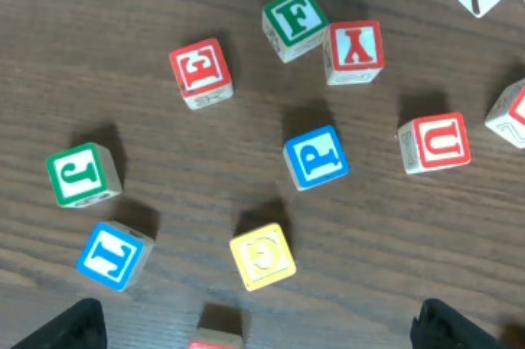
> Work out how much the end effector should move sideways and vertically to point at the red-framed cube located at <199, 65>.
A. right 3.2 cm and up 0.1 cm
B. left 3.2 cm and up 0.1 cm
B.
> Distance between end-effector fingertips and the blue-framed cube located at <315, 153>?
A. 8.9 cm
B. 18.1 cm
B.
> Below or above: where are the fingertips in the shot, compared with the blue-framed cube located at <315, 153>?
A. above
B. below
B.
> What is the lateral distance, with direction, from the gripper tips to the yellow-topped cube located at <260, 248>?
right 0.3 cm
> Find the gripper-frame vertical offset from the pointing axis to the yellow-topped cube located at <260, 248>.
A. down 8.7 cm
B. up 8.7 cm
A.
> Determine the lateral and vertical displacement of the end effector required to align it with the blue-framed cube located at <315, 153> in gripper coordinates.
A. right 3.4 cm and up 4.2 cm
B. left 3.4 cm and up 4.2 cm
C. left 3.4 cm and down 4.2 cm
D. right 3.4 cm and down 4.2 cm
D.
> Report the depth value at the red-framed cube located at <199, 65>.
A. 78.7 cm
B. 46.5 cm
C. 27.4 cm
C.
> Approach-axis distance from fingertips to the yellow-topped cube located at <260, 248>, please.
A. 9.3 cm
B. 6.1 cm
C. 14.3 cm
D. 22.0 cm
C.
